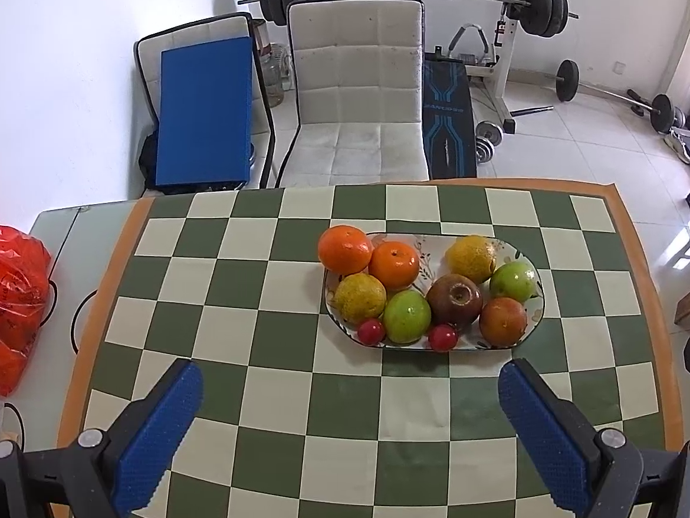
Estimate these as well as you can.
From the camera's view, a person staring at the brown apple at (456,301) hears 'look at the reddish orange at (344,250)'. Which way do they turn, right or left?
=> Left.
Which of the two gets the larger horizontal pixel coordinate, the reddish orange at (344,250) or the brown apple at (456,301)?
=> The brown apple.
